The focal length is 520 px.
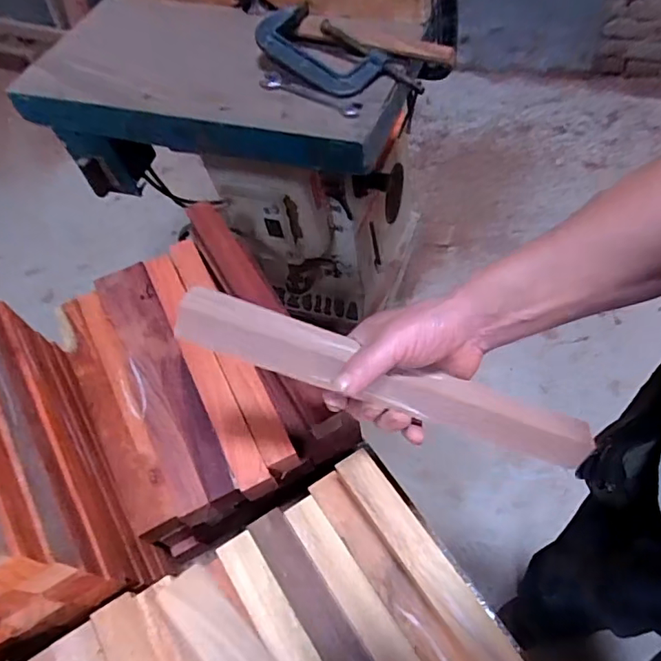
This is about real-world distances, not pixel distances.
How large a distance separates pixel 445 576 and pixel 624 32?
2.255 meters

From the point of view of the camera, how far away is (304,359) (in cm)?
38.5

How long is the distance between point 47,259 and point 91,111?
118.2 centimetres

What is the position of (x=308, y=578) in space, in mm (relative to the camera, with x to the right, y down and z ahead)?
(-16, 199, 395)

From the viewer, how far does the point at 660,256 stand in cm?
36.3

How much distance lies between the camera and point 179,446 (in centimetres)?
50.8

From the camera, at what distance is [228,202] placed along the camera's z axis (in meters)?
1.149

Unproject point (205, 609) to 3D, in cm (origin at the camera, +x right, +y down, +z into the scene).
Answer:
(-7.4, 16.8, 30.0)

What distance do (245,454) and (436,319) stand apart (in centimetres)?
23.5

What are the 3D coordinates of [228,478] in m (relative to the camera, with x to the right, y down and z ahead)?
(-0.093, 0.142, 0.486)

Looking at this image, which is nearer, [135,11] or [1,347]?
[1,347]

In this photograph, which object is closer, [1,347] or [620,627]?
[1,347]

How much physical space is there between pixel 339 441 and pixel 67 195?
67.38 inches

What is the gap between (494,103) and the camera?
6.980 ft

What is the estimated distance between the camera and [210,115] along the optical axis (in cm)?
88.2

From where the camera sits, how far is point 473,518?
46.92 inches

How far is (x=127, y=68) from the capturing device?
968mm

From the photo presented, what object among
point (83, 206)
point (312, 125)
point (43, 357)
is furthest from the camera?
point (83, 206)

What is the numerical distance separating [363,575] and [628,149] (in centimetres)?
201.8

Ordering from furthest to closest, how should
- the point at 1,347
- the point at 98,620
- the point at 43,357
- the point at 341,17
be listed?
the point at 341,17
the point at 43,357
the point at 1,347
the point at 98,620

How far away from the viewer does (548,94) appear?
2.092m

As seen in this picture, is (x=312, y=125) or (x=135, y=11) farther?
(x=135, y=11)

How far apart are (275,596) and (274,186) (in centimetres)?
91.3
